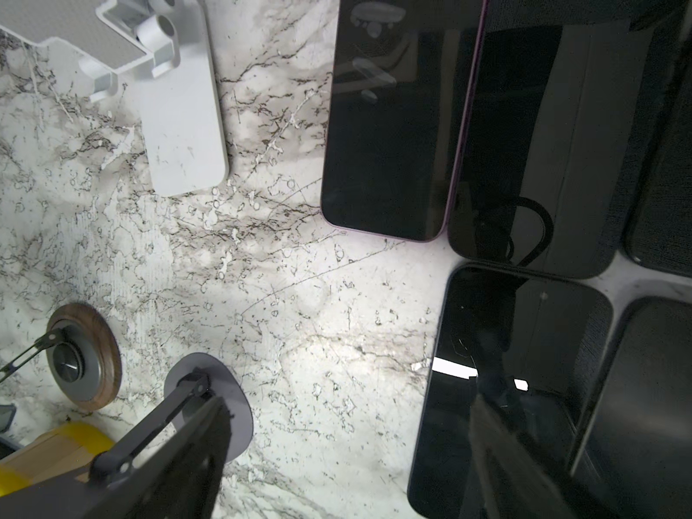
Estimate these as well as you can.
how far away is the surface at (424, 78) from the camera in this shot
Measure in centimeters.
roughly 13.8 cm
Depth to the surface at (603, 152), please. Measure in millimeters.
roughly 121 mm
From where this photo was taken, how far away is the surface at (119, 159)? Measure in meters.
roughly 0.225 m
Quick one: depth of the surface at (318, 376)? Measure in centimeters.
roughly 19.5 cm
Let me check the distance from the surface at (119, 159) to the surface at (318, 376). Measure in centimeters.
roughly 21.6 cm
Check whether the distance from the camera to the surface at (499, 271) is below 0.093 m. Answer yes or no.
no
